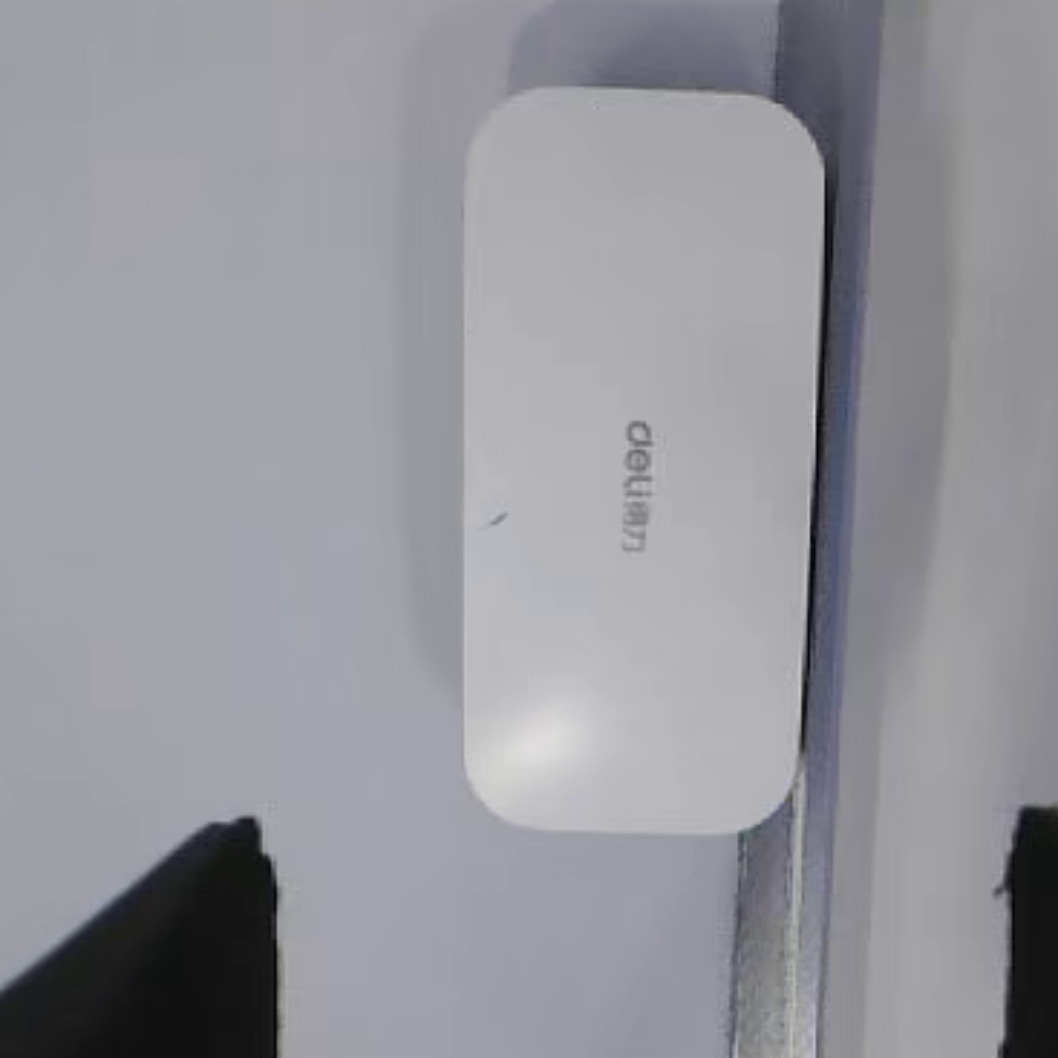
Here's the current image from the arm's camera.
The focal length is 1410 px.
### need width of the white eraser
6.4 cm

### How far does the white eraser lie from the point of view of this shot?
25.5 cm

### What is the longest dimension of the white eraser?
13.6 cm

